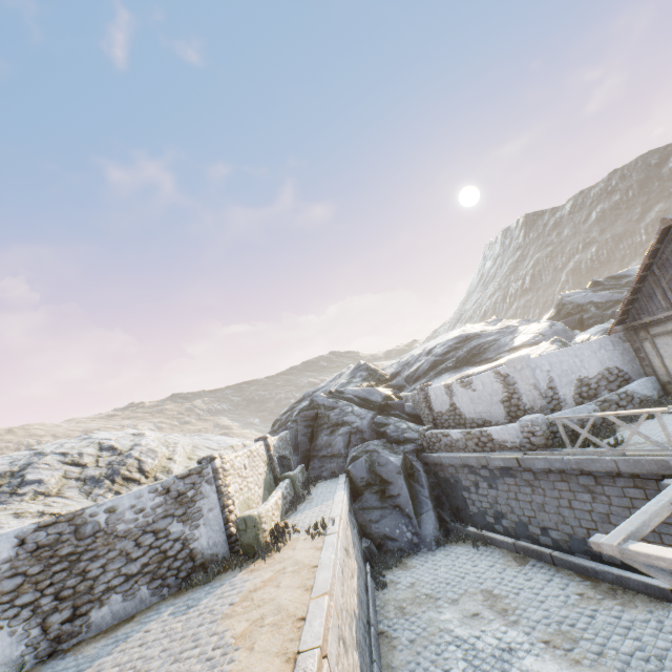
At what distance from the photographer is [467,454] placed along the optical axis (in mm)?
14086

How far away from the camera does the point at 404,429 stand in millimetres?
18156

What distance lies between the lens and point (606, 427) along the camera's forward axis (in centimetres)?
1097

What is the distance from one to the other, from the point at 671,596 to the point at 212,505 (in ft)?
39.4

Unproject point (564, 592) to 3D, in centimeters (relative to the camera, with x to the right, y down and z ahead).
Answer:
(639, 718, 940)

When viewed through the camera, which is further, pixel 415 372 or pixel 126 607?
pixel 415 372

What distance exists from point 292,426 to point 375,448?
7562 millimetres

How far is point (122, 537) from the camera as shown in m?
9.10

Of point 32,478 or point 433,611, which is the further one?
point 32,478

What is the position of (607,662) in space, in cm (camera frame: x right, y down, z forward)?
(574, 689, 710)

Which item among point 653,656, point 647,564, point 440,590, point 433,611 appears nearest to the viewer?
point 647,564

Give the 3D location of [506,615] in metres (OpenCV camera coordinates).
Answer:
(4.69, 7.69, 9.23)

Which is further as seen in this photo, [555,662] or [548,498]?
[548,498]

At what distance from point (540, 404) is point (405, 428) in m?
7.61

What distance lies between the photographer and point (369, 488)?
52.8 ft

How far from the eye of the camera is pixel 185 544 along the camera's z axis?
9.73 m

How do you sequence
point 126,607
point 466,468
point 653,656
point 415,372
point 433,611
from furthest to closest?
point 415,372 → point 466,468 → point 433,611 → point 126,607 → point 653,656

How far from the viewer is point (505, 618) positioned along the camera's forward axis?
360 inches

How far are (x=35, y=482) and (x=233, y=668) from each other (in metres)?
14.0

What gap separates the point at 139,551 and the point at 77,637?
6.36 feet

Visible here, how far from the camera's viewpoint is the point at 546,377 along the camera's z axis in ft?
40.6

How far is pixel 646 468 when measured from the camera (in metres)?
8.27

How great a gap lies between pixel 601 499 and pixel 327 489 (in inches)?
408
